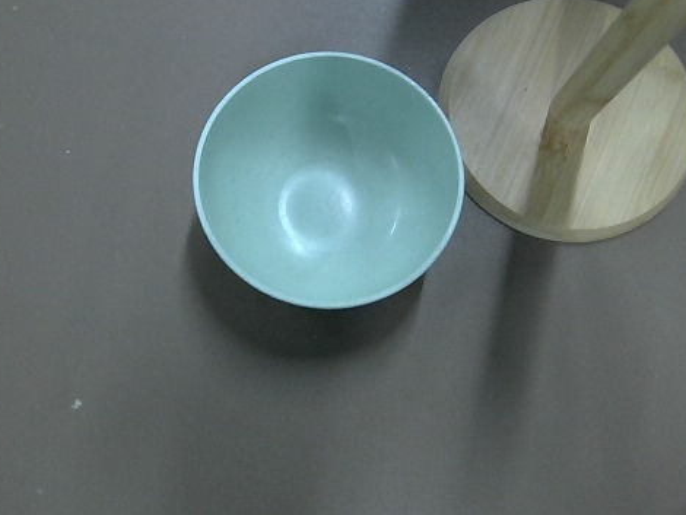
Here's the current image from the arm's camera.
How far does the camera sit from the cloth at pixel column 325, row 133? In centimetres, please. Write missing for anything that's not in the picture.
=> missing
